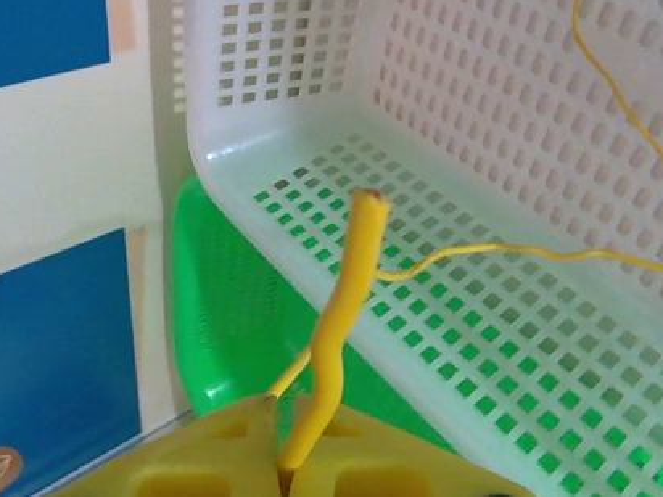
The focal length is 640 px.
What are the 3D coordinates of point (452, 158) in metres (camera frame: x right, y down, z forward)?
(0.065, -0.049, 0.346)

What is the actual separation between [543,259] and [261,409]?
0.258 metres

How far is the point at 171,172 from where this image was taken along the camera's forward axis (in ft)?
1.403

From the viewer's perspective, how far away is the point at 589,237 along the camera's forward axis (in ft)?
1.002

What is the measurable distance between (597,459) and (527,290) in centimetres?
7.9

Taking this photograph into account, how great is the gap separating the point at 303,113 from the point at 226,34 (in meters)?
0.073

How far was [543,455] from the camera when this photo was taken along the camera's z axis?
263mm

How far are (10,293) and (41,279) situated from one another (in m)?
0.021

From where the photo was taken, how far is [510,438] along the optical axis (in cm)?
26.6

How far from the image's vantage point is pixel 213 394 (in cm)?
53.2

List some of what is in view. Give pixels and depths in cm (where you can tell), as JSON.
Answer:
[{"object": "white basket", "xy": [293, 5], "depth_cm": 32.0}, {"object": "yellow cable", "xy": [343, 285]}]

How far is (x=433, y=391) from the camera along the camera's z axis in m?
0.279

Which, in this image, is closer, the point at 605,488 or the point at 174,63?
the point at 605,488

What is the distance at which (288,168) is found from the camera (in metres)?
0.355

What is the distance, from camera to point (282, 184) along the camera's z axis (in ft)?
1.145

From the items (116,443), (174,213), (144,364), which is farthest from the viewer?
(116,443)

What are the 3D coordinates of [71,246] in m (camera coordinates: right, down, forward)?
(-0.171, -0.001, 0.405)

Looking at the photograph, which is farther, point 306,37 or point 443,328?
point 306,37
